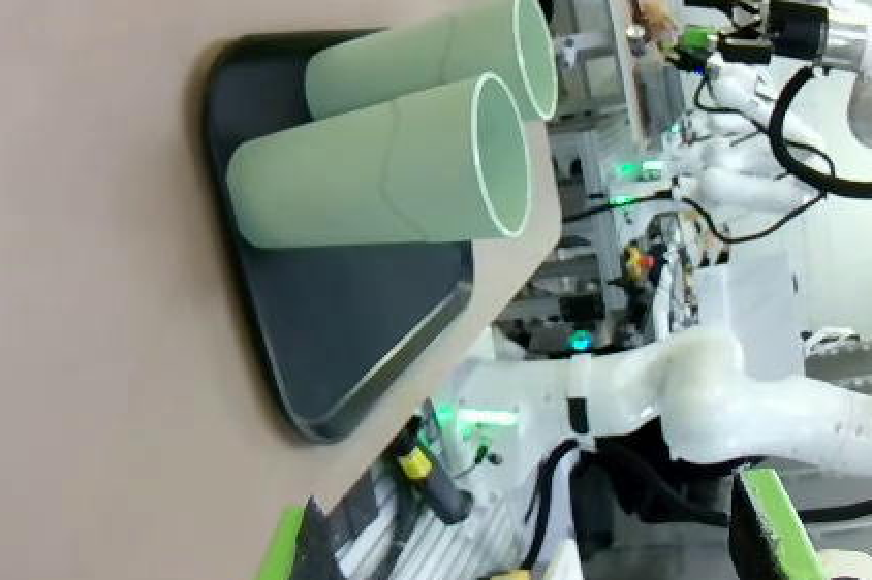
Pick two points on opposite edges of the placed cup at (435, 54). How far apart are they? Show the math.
Physical size ≈ 16.5 cm
Endpoints: (315, 54), (552, 54)
Size in pixels = 552 − 315 = 237 px
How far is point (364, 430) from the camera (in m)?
0.520
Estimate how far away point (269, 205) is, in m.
0.402
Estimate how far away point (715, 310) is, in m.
2.411
